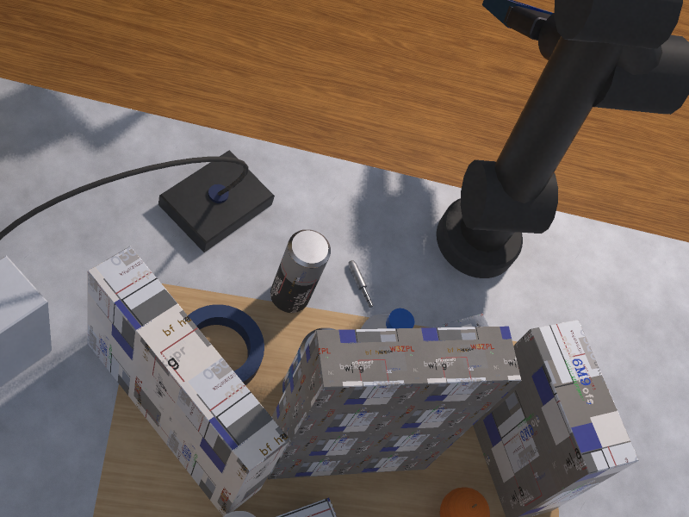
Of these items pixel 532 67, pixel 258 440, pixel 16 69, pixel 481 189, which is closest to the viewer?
pixel 258 440

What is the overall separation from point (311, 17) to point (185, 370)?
1.78m

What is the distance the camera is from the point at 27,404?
1.08 m

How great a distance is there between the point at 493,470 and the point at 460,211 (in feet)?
1.20

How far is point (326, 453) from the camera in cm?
103.5

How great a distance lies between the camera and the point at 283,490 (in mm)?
1098

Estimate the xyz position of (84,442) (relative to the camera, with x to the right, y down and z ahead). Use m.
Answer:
(-0.300, 0.213, 1.070)

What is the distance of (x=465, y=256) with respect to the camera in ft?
4.20

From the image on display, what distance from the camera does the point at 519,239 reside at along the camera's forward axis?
4.324ft

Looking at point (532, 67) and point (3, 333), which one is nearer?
point (3, 333)

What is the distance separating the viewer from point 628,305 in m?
1.35

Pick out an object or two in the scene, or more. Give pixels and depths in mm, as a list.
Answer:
- box (553, 425): 1012 mm

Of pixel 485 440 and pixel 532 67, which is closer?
pixel 485 440

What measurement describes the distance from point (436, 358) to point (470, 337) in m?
0.04

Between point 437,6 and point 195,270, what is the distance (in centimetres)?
171.6

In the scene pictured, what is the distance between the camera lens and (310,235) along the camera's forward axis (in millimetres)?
1119

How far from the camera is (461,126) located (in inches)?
97.77

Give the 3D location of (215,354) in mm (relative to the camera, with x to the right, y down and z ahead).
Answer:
(-133, 99, 955)
